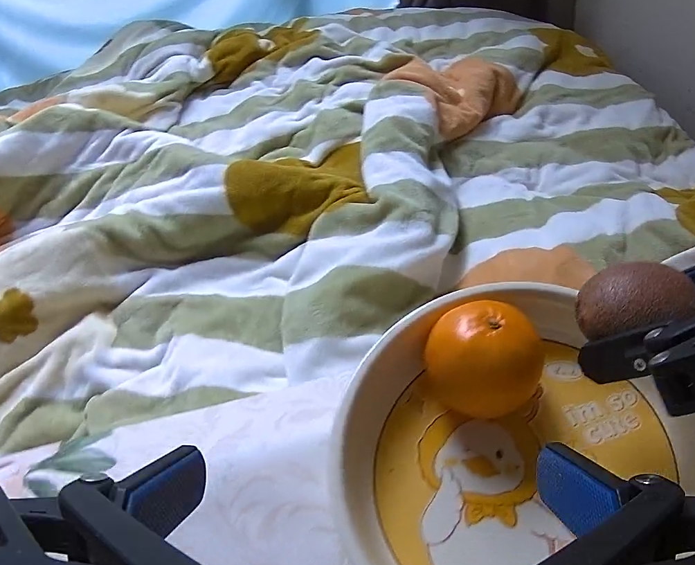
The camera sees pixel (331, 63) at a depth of 82 centimeters.
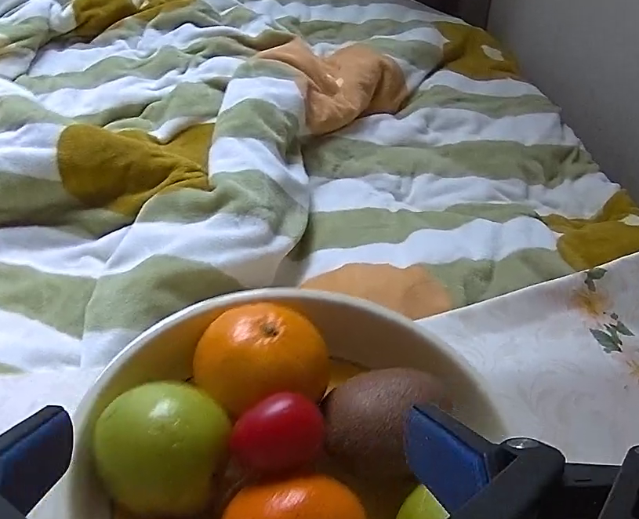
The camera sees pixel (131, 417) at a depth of 19 centimeters.
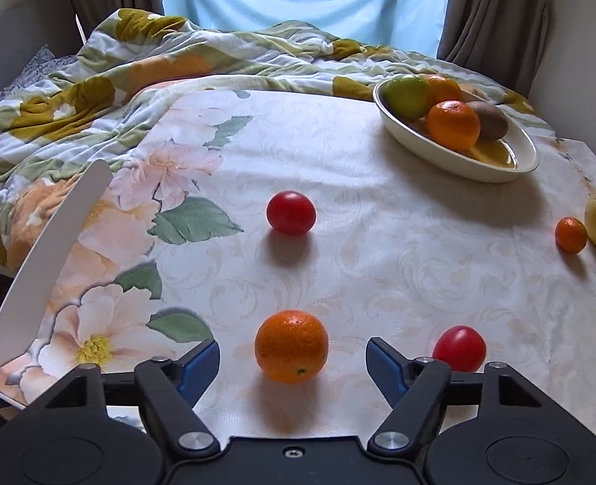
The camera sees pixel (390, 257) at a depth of 22 centimeters.
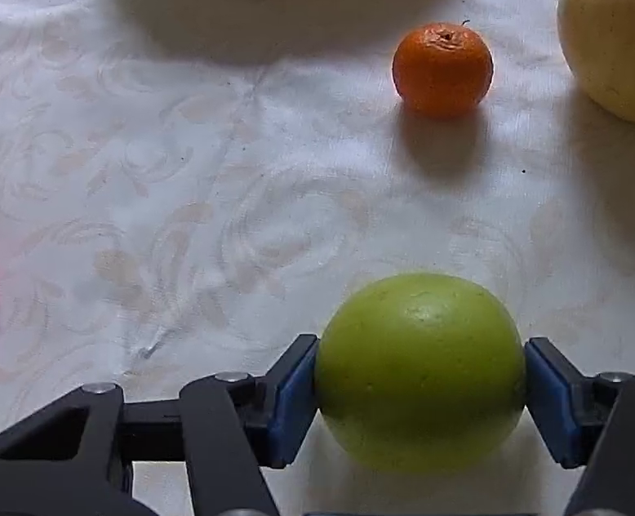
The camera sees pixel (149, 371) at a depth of 18 centimeters.
